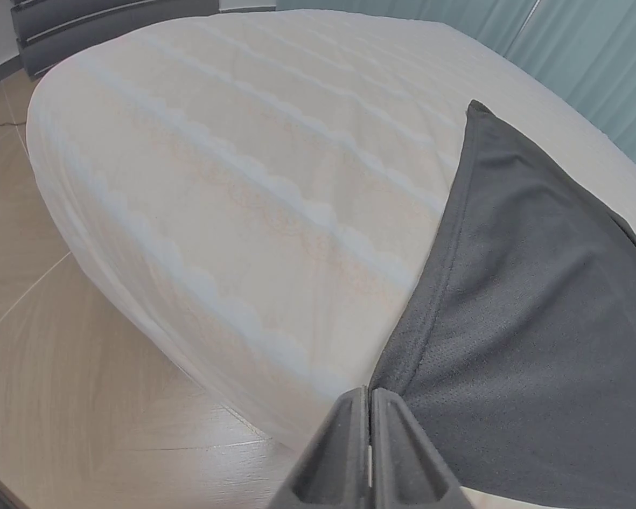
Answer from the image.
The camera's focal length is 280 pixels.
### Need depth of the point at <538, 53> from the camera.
37.1 inches

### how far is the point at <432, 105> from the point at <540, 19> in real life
56.9 inches

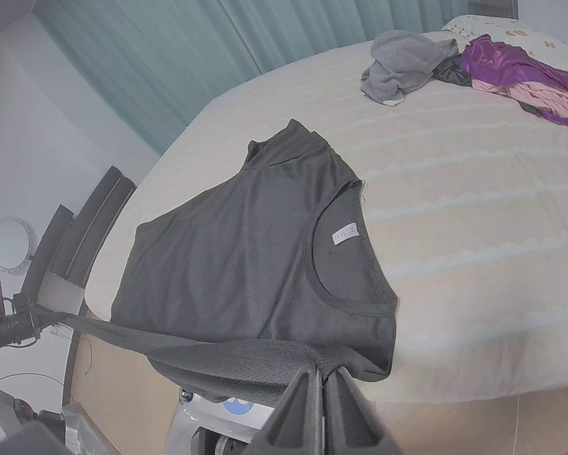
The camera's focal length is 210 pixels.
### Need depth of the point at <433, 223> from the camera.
7.8 inches

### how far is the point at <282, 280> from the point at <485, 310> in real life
8.6 inches

